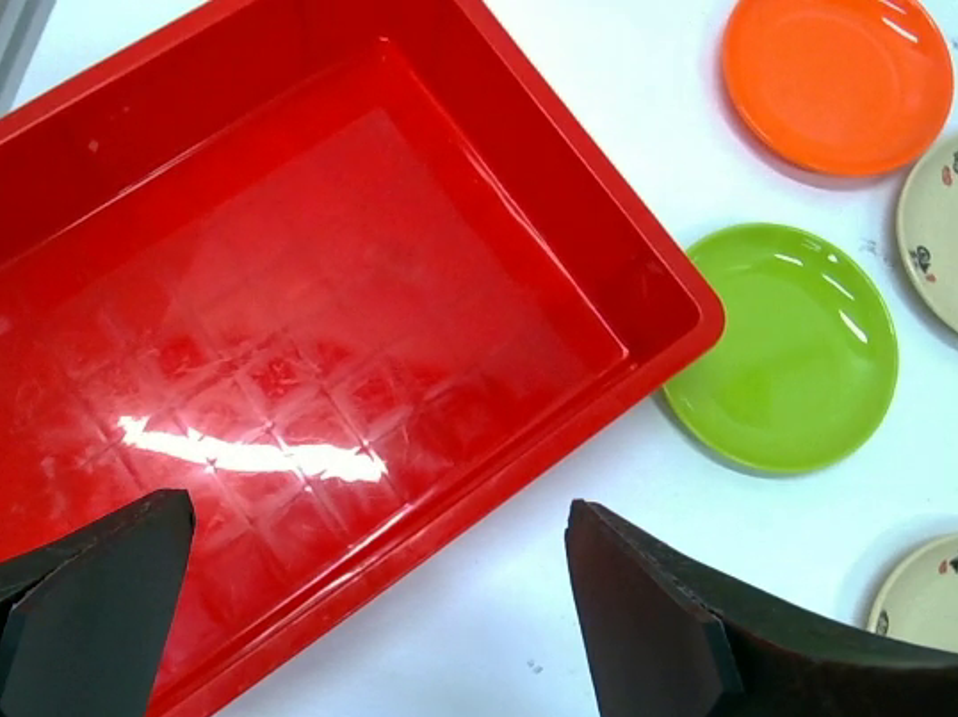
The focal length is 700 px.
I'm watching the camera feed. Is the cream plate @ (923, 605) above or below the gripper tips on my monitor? In the 2D image, the cream plate @ (923, 605) is below the gripper tips.
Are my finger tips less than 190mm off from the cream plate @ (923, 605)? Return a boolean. False
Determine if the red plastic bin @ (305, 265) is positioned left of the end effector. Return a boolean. True
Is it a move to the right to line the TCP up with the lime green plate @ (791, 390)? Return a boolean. True
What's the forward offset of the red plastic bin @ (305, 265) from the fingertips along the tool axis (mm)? Roughly 251mm ahead of the tips.
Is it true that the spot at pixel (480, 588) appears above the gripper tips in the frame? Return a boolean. False.
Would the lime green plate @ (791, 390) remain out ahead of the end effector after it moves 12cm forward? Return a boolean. True
